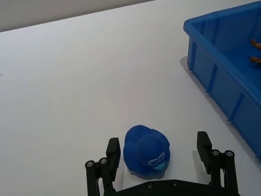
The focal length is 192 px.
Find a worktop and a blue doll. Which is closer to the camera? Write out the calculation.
Worktop: at (69, 84), depth ~ 27.0 cm
Blue doll: at (147, 152), depth ~ 15.4 cm
Depths: 15.4 < 27.0
Closer: blue doll
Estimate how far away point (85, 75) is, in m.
0.284
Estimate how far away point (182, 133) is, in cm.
21.7
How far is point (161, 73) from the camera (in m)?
0.282
